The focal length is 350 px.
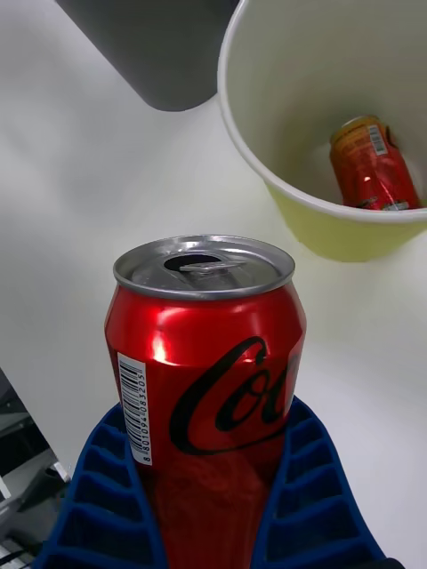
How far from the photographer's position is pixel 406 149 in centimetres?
37.6

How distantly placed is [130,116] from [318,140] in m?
0.293

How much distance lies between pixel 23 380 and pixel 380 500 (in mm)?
473

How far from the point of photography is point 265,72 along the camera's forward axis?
0.904ft

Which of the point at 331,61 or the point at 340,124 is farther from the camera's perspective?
the point at 340,124

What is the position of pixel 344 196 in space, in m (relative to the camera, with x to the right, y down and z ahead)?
(0.142, -0.097, 0.368)

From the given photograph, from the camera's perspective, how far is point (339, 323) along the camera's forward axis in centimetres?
40.3

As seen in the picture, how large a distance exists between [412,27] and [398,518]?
45.1 cm

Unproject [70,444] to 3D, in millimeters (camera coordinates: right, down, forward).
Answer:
(-184, 209, 458)

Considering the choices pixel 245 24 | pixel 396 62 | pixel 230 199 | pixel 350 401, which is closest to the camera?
pixel 245 24

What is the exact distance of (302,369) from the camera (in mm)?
404

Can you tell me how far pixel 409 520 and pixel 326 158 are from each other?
40.5 centimetres

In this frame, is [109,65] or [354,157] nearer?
[354,157]

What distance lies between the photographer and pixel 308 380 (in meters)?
0.400

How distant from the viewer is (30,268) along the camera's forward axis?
0.531 metres

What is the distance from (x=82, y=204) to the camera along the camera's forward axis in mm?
528

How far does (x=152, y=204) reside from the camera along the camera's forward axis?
49.5 centimetres
